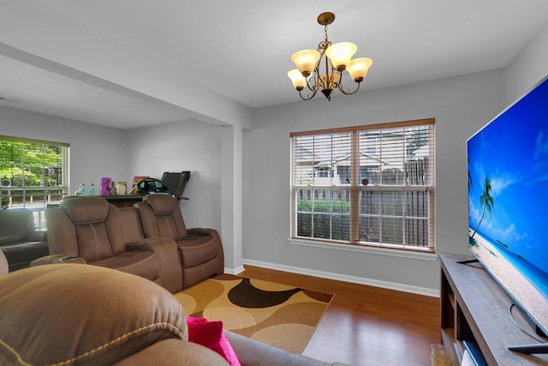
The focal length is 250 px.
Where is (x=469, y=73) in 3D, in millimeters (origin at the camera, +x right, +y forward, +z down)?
(2173, 2809, -1217)

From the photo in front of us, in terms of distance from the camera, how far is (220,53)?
2.42m

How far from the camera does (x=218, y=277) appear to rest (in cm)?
363

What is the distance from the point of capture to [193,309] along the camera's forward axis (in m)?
2.68

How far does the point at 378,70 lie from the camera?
9.07 feet

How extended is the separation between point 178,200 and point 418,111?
4107 mm

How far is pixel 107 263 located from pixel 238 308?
1.41 m

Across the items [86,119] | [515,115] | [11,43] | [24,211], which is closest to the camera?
[515,115]

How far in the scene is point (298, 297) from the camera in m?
2.96

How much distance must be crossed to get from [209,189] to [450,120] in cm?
372

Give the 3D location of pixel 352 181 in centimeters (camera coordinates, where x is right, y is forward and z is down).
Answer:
(107, 346, -2)

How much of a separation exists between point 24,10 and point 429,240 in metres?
4.20

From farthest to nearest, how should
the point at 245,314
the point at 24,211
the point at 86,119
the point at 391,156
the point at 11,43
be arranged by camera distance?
the point at 86,119 > the point at 24,211 > the point at 391,156 > the point at 245,314 > the point at 11,43

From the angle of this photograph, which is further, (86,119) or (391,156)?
(86,119)

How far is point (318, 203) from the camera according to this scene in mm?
3729

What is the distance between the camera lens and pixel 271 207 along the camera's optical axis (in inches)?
157

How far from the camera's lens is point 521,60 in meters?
2.35

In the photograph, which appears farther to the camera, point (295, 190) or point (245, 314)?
point (295, 190)

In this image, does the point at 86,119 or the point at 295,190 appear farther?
the point at 86,119

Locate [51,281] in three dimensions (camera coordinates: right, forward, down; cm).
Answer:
(-44, 50, 20)

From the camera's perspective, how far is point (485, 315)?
3.79 feet

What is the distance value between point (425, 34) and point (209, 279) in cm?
366

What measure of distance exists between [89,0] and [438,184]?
3.64 meters
